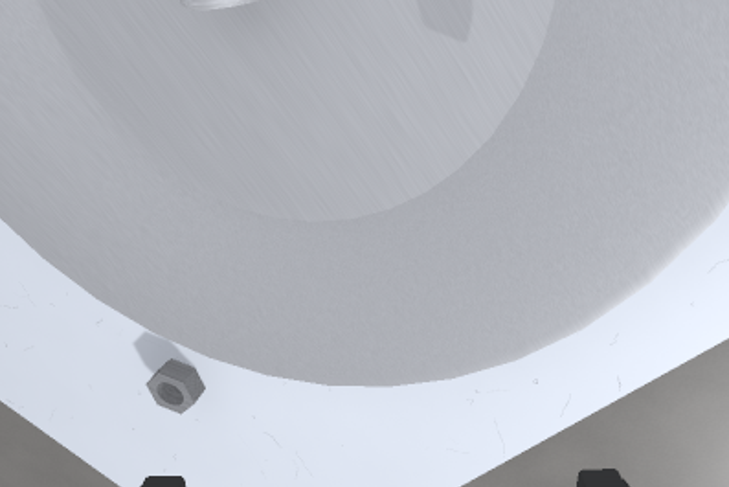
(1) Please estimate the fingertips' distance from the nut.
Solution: Roughly 11.8 cm
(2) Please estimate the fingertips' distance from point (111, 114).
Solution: Roughly 12.2 cm
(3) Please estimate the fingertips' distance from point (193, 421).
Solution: Roughly 13.7 cm
